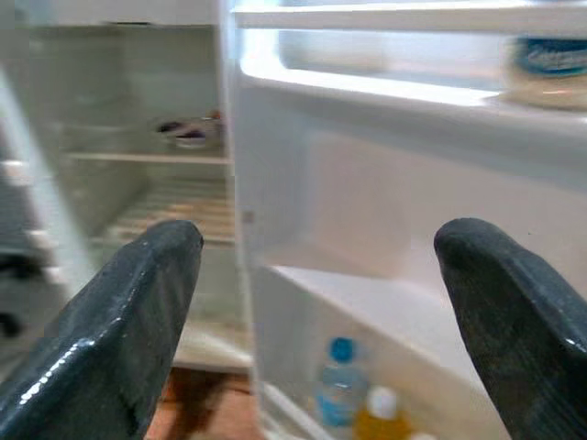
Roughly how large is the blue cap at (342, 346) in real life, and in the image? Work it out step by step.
Physical span ≈ 3.0 cm
Edges: (342, 337), (342, 362)
Span in pixels = 362 - 337 = 25 px
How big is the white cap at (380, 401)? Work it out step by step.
Physical span ≈ 3.4 cm
Edges: (367, 399), (397, 405)
Span in pixels = √((397 - 367)² + (405 - 399)²) = 31 px
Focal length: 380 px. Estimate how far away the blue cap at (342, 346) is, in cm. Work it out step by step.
Distance = focal length · physical span / span in pixels = 380 · 3.0 / 25 = 45.6 cm
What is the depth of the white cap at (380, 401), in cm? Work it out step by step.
Distance = focal length · physical span / span in pixels = 380 · 3.4 / 31 = 41.7 cm
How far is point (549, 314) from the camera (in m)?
0.061
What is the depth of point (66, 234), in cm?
67.7
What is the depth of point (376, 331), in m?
0.339
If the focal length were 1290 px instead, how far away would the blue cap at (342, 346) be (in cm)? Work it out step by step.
Distance = focal length · physical span / span in pixels = 1290 · 3.0 / 25 = 154.8 cm
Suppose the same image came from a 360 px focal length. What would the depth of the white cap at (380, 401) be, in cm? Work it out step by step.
Distance = focal length · physical span / span in pixels = 360 · 3.4 / 31 = 39.5 cm
